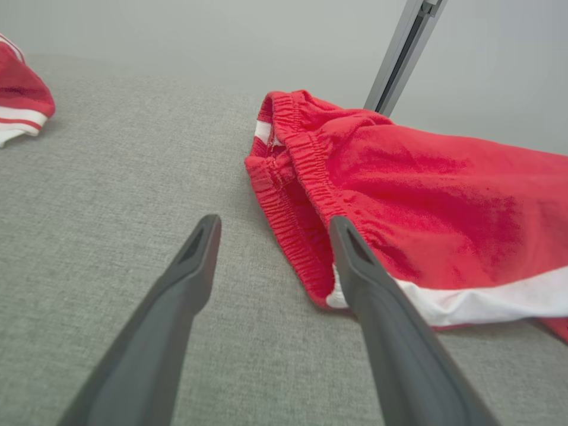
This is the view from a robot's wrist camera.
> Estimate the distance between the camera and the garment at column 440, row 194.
about 16.1 centimetres
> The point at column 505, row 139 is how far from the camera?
about 68.5 centimetres
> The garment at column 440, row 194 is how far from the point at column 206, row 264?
about 13.7 centimetres
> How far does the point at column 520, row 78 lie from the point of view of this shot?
about 59.5 centimetres
